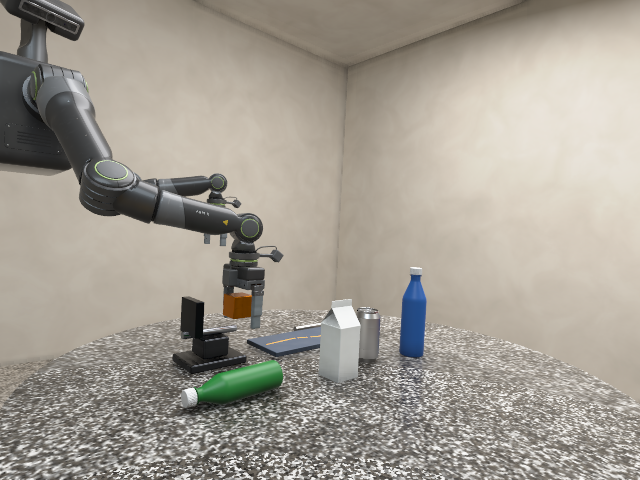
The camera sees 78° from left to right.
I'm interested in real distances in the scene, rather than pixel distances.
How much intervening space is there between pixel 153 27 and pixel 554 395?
3692 mm

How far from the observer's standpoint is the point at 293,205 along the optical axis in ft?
14.203

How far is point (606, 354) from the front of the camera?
2.769 meters

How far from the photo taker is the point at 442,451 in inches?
22.20

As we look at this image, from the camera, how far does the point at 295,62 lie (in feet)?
13.903

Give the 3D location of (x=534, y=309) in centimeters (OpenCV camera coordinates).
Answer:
(168.4, 54.5, 312.2)

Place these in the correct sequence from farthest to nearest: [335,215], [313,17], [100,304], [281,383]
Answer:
[335,215]
[313,17]
[100,304]
[281,383]

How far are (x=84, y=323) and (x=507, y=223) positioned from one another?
11.319ft

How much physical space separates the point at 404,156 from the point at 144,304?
2.819m

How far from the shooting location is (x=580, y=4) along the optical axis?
115.28 inches

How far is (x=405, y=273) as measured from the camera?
4.033m

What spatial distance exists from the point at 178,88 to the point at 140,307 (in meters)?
1.890

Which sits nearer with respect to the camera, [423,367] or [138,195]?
[138,195]

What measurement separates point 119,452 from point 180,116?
335.8 cm

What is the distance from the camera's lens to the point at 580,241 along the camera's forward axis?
9.511ft

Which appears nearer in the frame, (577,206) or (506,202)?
(577,206)

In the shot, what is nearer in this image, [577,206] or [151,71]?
[577,206]

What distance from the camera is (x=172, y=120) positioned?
340.3cm

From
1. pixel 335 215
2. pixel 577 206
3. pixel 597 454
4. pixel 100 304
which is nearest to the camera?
pixel 597 454

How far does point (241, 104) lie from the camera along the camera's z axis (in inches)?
151.02

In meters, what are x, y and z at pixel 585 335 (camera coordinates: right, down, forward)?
(1.912, 0.688, 2.864)

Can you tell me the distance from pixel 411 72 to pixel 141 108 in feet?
8.475

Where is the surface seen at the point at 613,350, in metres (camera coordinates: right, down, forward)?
(2.022, 0.761, 2.740)
